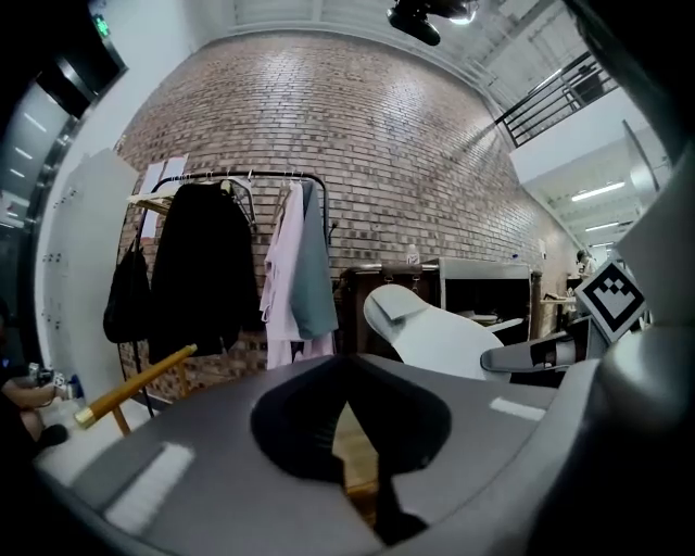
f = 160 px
> Estimate the distance between the camera and the point at (x=382, y=206). Roughly is fine. Don't use digits.
One hundred four centimetres.
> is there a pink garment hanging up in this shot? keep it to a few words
yes, there's a pink one
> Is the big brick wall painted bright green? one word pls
No
> Estimate, in the real 3D scene, the distance from the point at (x=315, y=124) to the spot located at (x=434, y=331). Roughly is fine. Don't use digits.
One hundred fifty-one centimetres.
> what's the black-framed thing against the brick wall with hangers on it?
a clothes rack
> Which has the lower depth value, the point at (x=414, y=168) or the point at (x=430, y=272)?
The point at (x=430, y=272).
> Which of the point at (x=321, y=280) or the spot located at (x=434, y=331) is the shorter distance from the camera?
The spot located at (x=434, y=331).
